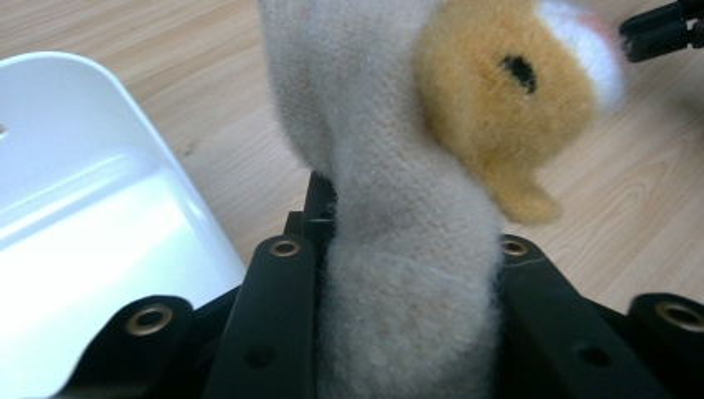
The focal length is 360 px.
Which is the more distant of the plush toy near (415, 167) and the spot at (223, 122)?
spot at (223, 122)
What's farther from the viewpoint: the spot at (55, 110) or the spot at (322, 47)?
spot at (55, 110)
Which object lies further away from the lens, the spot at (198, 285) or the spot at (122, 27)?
spot at (122, 27)
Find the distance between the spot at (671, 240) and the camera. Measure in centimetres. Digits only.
30.4
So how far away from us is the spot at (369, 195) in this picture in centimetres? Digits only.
6.9
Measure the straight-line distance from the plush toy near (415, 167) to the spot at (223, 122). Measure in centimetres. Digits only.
24.3
